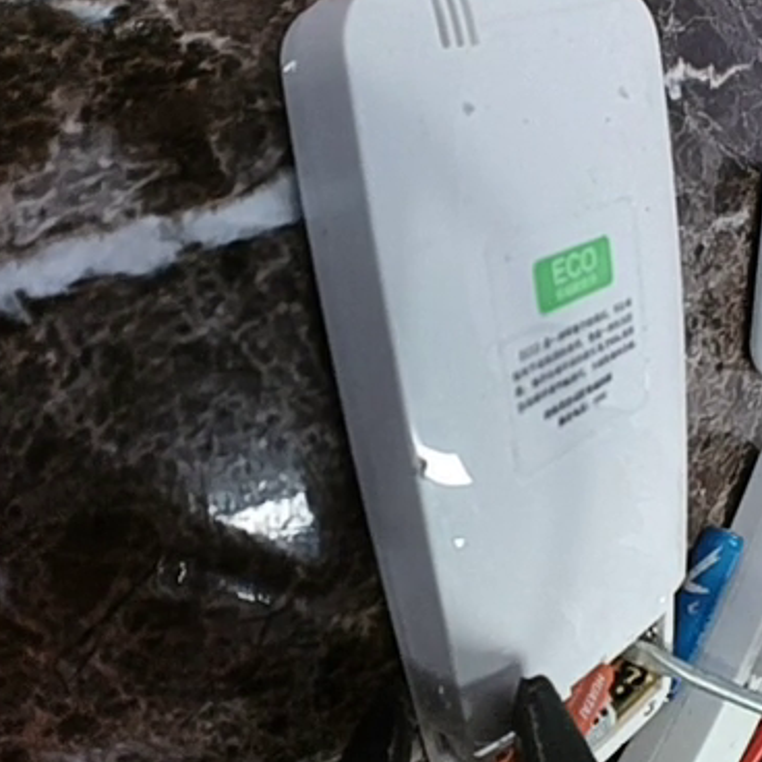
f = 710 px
Prompt: Where does the blue battery sit laterally compared with the fingertips? Reply in plain English.
Response: 59 millimetres to the right to line up with the blue battery.

Prompt: How far ahead of the fingertips, along the gripper's axis, is the blue battery? Answer in a sentence.
Response: It's 55 millimetres.

